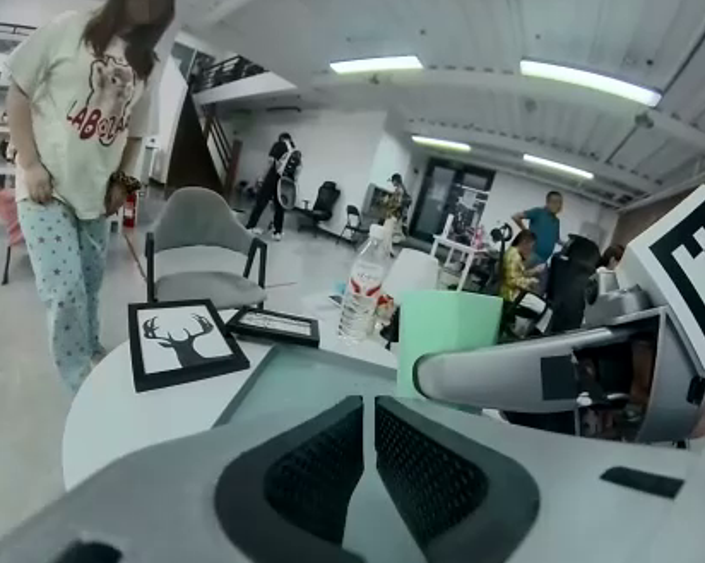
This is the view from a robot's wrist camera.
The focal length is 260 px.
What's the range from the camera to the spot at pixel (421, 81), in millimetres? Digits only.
2759

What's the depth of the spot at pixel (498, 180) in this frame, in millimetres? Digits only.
4603

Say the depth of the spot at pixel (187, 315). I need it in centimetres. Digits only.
40.1

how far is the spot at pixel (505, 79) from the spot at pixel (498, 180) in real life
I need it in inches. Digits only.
107.5

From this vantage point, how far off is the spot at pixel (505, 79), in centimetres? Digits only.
218.9

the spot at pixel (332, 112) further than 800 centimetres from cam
No.

